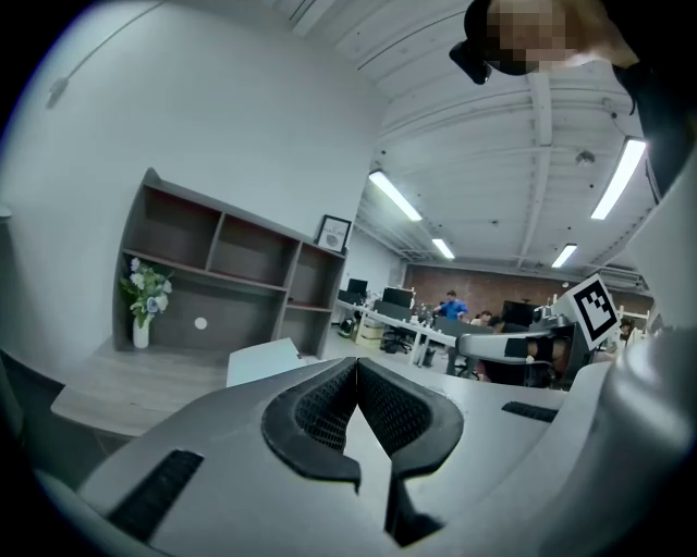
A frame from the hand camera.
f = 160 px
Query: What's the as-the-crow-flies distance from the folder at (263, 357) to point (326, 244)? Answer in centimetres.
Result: 59 centimetres
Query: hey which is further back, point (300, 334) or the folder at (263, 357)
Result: point (300, 334)
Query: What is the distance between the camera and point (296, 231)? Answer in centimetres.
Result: 77 centimetres
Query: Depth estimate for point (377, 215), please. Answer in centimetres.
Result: 350 centimetres
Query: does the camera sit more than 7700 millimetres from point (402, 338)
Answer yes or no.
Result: no
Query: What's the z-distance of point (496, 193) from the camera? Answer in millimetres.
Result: 1802 millimetres
